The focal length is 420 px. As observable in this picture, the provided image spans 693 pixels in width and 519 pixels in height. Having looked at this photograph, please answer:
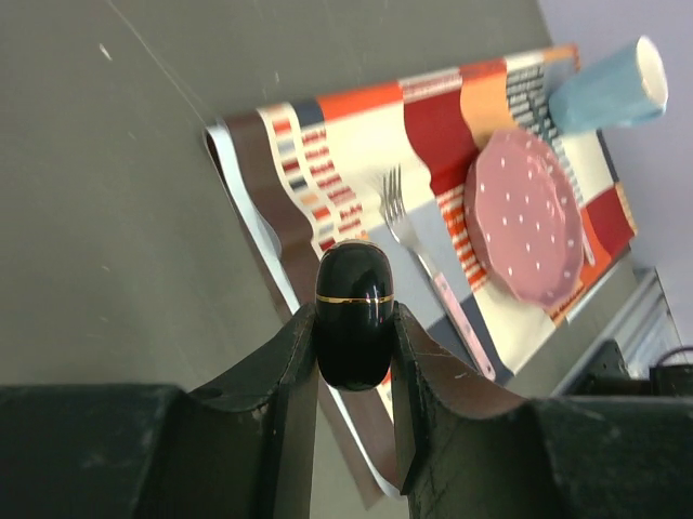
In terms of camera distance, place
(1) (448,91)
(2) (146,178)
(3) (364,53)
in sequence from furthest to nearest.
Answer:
(1) (448,91), (3) (364,53), (2) (146,178)

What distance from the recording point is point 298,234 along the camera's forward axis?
0.292 metres

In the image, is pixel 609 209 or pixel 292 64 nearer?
pixel 292 64

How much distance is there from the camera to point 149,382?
0.234m

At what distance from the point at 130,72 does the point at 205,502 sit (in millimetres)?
277

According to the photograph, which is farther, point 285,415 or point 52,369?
point 52,369

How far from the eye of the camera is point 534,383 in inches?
17.22

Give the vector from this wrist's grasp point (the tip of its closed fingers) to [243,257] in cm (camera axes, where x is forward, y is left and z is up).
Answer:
(12.8, 7.2, 2.1)

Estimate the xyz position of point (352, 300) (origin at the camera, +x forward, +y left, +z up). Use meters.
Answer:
(0.114, 0.000, -0.011)

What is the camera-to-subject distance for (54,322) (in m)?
0.214

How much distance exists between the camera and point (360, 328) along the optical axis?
0.116 meters

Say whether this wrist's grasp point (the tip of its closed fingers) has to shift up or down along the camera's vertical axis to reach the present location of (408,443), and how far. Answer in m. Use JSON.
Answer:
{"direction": "down", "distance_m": 0.018}

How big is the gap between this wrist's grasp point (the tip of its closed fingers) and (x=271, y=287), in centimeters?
14.7

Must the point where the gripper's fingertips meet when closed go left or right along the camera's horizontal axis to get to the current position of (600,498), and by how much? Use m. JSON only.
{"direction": "right", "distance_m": 0.016}

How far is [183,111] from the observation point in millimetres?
270

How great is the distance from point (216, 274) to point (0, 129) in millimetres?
131

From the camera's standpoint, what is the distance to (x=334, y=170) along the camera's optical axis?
1.082 ft

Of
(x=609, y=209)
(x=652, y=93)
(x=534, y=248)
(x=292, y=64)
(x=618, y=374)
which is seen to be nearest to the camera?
(x=292, y=64)

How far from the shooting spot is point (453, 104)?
0.423 metres

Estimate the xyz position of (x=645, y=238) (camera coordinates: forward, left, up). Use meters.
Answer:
(0.651, -0.457, 0.034)

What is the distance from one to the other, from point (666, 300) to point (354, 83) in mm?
626

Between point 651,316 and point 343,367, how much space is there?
0.688m

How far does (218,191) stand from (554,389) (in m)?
0.403

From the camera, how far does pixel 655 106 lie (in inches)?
18.55

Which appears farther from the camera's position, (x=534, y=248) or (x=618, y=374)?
(x=618, y=374)

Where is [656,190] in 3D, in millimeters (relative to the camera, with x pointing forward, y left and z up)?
(615, -448, 102)

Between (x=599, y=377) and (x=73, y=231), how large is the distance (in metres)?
0.532
